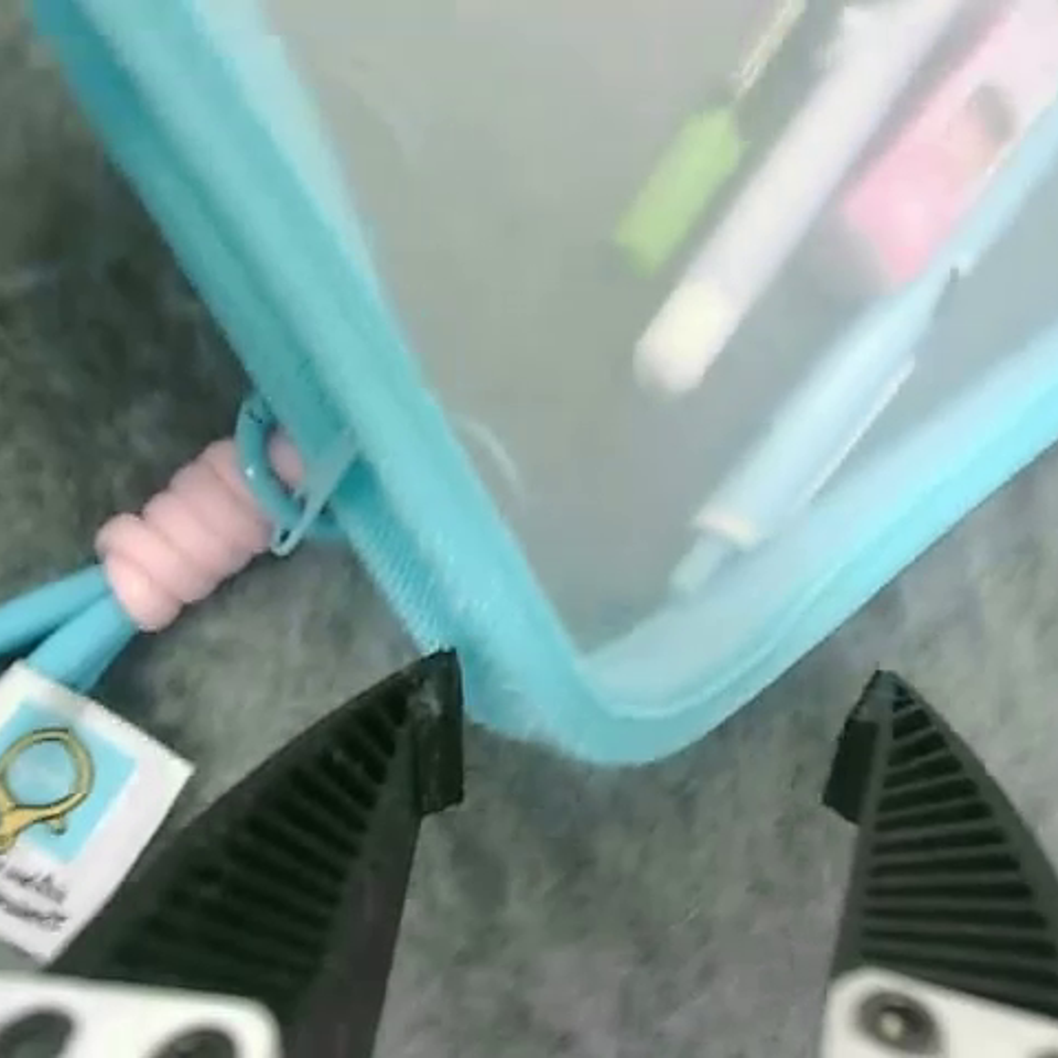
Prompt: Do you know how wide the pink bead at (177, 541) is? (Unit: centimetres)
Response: 1.5 centimetres

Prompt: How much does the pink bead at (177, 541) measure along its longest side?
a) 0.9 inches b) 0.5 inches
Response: a

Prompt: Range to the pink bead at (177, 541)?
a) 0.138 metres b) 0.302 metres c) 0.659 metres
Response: a

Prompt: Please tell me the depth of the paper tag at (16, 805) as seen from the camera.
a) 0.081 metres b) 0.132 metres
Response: b

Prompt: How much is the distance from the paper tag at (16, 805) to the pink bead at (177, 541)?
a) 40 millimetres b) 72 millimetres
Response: a

